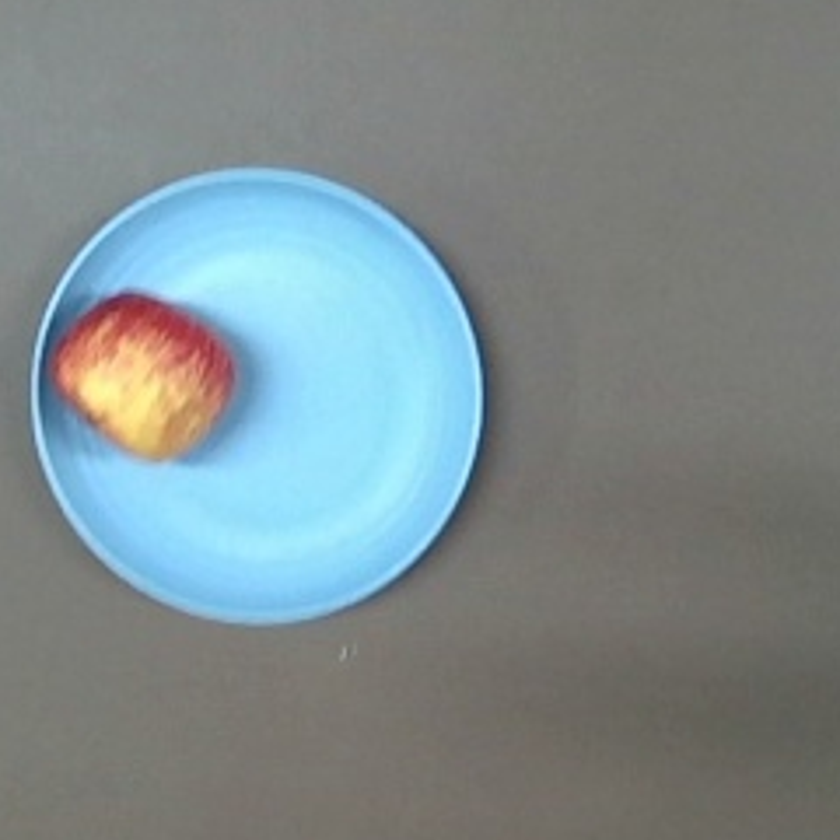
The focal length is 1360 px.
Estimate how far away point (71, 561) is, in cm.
63.6
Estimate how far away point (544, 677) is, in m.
0.64
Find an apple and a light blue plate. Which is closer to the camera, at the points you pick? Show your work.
Apple: at (145, 372), depth ≈ 55.1 cm
Light blue plate: at (316, 495), depth ≈ 62.2 cm
Depths: 55.1 < 62.2
Answer: apple
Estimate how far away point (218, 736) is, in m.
0.65
